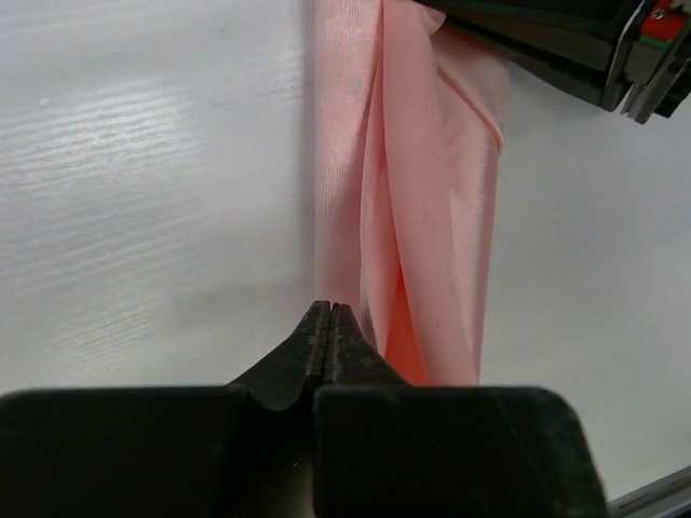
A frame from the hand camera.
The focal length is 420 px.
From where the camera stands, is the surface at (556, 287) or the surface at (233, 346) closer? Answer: The surface at (233, 346) is closer.
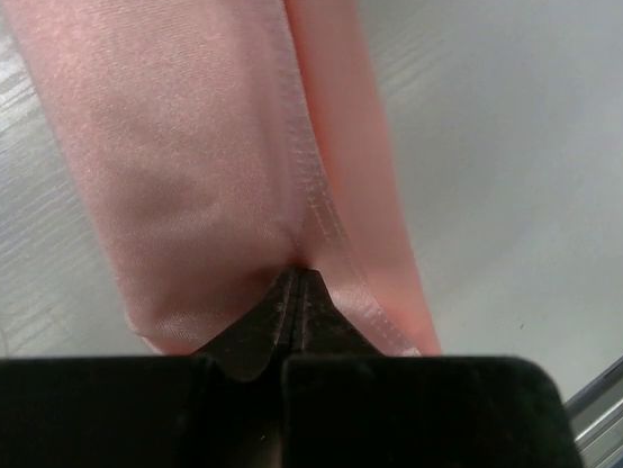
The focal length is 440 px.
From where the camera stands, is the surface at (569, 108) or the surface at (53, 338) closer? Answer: The surface at (53, 338) is closer.
